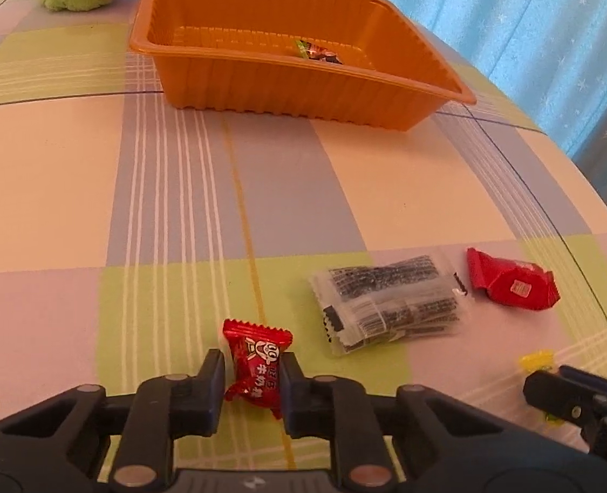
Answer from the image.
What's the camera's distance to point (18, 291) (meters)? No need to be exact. 0.16 m
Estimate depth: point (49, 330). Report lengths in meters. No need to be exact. 0.15 m
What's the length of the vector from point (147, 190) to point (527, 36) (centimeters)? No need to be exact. 95 cm
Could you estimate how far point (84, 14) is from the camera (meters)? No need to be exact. 0.39 m
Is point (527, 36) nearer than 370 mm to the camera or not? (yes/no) no
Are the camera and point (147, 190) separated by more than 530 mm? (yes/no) no
